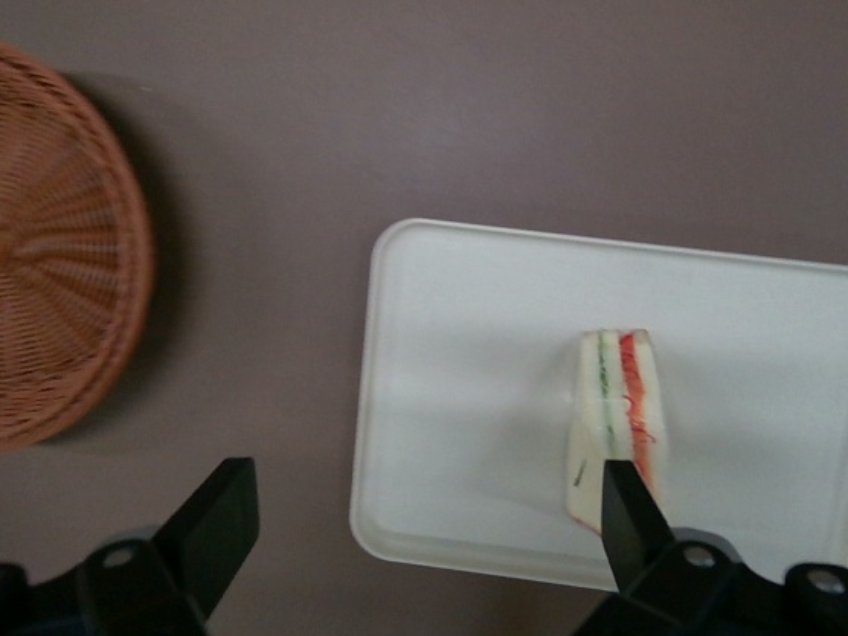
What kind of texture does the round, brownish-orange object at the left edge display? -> It displays a woven, wicker-like texture.
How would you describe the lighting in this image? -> The lighting is rather dim and soft, with a diffuse shadow visible beside the round object at the left.
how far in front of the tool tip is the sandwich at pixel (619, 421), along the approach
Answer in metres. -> 0.210 m.
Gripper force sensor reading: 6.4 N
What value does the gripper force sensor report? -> The gripper force sensor reports 6.4 N.
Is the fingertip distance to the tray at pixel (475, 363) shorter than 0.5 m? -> Yes.
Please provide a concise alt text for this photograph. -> A robotic gripper is positioned above a white tray holding a sandwich wedge, with part of a woven basket at the left.
